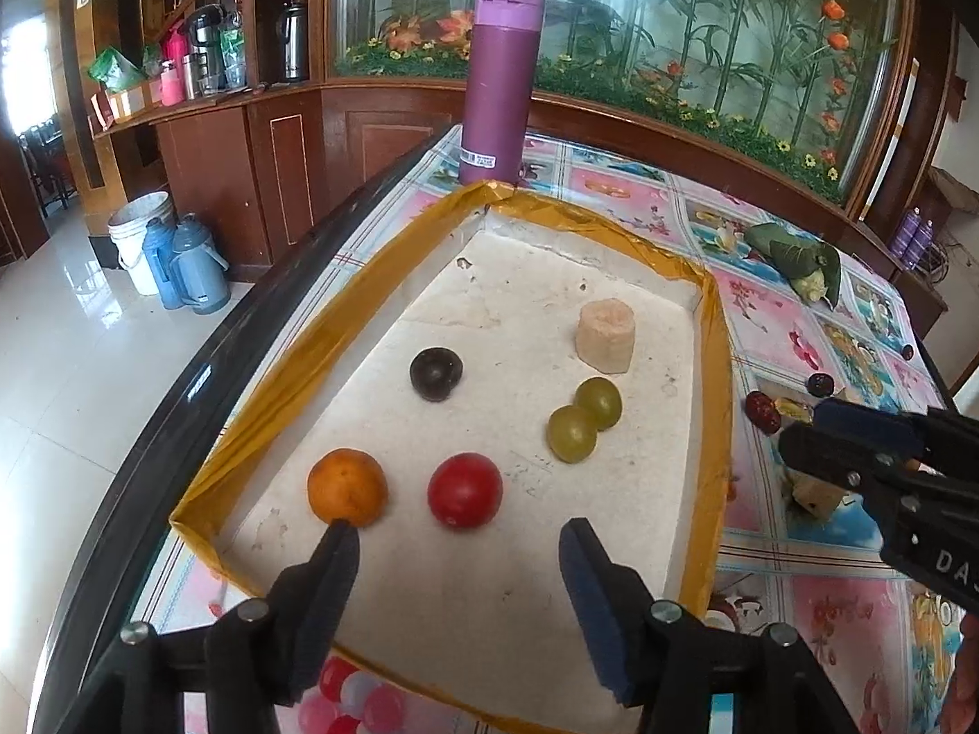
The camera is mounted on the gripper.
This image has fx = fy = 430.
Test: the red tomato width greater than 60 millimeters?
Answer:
no
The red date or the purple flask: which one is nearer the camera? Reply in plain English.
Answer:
Of the red date and the purple flask, the shallower in depth is the red date.
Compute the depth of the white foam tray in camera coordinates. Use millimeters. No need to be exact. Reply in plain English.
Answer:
The white foam tray has a depth from the camera of 202 millimeters.
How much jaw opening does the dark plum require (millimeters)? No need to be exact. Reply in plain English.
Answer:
The dark plum measures 24 millimeters across.
